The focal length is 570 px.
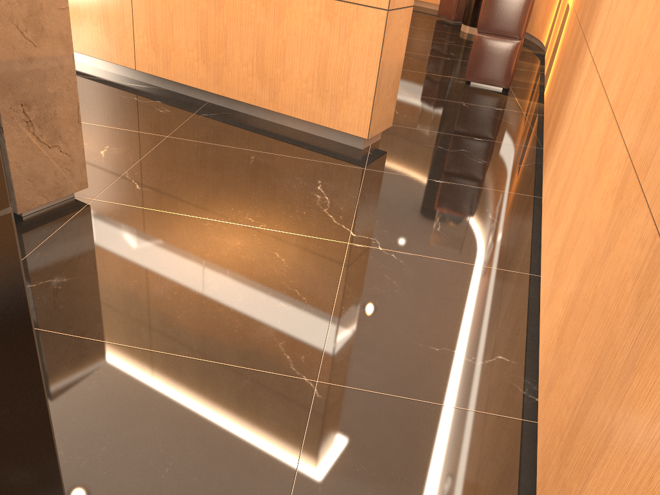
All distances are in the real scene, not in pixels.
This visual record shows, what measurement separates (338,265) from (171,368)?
97 centimetres

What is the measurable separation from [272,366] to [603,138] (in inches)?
55.8

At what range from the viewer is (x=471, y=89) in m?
5.90

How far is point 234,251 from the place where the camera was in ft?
8.78

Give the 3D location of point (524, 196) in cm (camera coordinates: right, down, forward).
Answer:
(124, -32, 363)

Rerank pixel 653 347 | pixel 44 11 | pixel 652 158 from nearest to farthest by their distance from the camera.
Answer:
pixel 653 347 < pixel 652 158 < pixel 44 11

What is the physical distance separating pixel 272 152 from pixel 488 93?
3028 millimetres

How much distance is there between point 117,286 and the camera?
2.34 meters

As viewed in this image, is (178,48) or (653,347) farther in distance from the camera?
(178,48)

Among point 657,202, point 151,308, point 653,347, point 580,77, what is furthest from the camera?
point 580,77

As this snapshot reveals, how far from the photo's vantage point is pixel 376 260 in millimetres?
2758

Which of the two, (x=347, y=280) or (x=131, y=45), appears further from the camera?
(x=131, y=45)

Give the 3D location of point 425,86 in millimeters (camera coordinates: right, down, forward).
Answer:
(959, -1622, 5766)

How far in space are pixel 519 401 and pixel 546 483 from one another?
0.55 meters

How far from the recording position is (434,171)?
3833 millimetres

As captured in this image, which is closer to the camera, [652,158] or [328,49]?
[652,158]

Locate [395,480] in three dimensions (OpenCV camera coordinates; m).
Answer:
(0.19, 0.69, 1.69)

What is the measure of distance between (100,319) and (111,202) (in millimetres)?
966

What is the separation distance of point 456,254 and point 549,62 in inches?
168

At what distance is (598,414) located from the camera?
4.04 ft

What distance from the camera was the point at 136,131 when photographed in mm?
3826

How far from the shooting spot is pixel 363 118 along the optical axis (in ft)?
12.7

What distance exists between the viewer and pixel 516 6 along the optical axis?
5.56m
